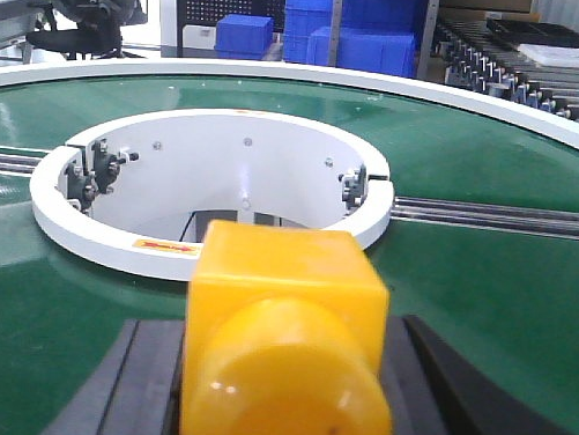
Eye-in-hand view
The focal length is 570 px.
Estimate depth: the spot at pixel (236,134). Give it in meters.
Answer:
Close to 1.24 metres.
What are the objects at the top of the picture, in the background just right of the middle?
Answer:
They are blue boxes or bins.
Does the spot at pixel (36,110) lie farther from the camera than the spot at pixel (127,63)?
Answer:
No
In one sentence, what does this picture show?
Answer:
A yellow-orange block is close to the camera between dark gripper fingers, with a dark green surface, white curved rims and some blue boxes behind it.
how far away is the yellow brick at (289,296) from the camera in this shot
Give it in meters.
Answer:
About 0.10 metres.
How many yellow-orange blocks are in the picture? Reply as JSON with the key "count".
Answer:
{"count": 1}
